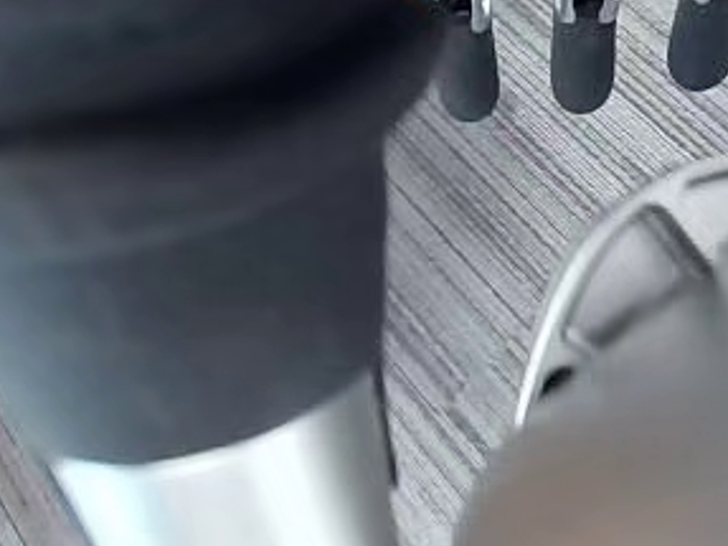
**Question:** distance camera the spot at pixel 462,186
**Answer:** 0.655 meters

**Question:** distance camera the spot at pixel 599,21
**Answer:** 0.192 meters

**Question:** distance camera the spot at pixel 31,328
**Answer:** 0.047 meters

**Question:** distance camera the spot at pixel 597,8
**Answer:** 0.187 meters

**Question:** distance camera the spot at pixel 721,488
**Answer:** 0.100 meters

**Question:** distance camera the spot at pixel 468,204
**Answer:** 0.653 meters

